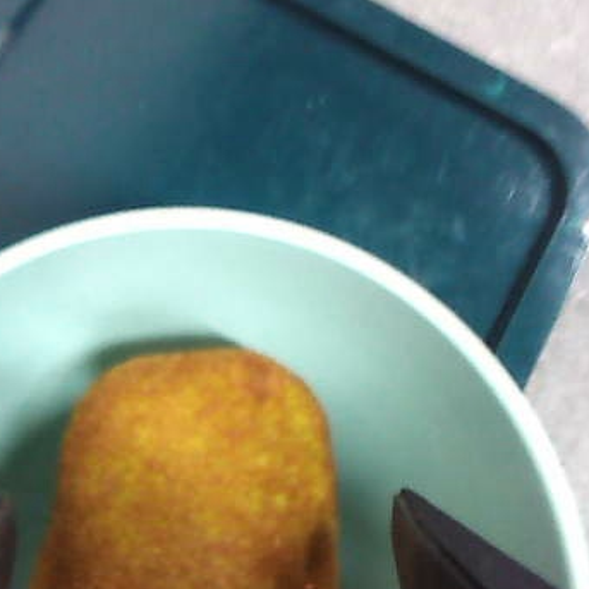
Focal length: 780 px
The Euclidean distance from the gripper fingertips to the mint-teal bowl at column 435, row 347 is 2 inches.
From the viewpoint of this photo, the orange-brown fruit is 5 inches away.
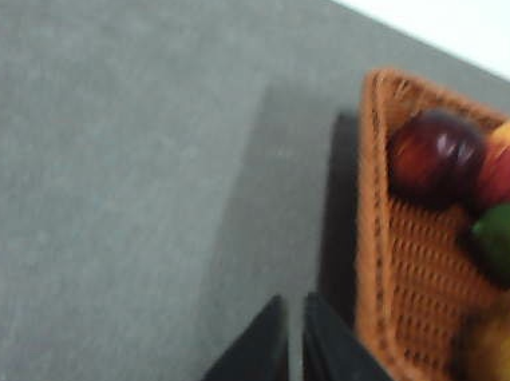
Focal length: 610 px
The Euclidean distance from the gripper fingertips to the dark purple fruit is 11 inches.
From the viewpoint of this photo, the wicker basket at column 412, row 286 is 14 inches away.
